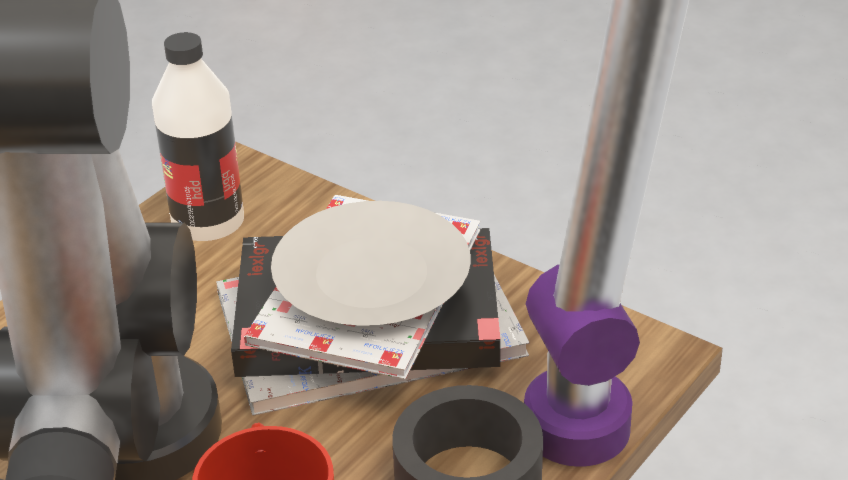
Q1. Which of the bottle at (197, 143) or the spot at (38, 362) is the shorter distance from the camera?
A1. The spot at (38, 362), by the look of it.

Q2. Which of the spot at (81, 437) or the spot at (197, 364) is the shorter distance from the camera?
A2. The spot at (81, 437), by the look of it.

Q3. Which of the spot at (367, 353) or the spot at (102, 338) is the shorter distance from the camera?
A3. The spot at (102, 338), by the look of it.

